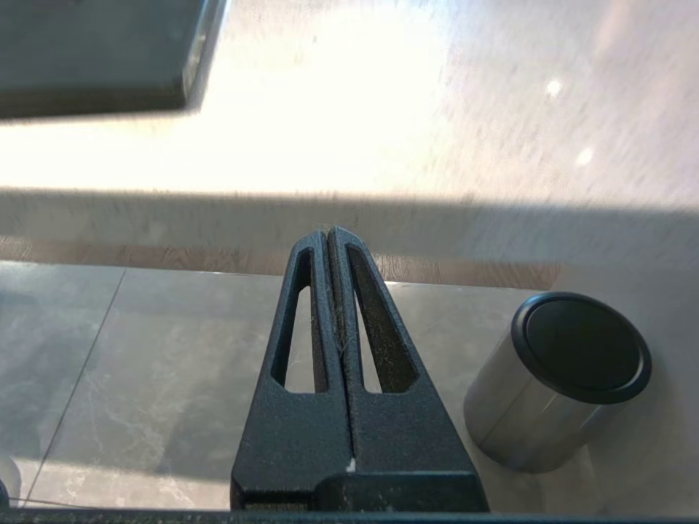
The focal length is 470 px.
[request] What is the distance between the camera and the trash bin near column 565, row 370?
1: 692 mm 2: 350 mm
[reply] 1
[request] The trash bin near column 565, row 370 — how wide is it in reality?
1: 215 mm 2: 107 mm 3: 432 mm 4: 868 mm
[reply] 1
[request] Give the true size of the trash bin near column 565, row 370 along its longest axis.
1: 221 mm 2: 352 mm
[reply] 2
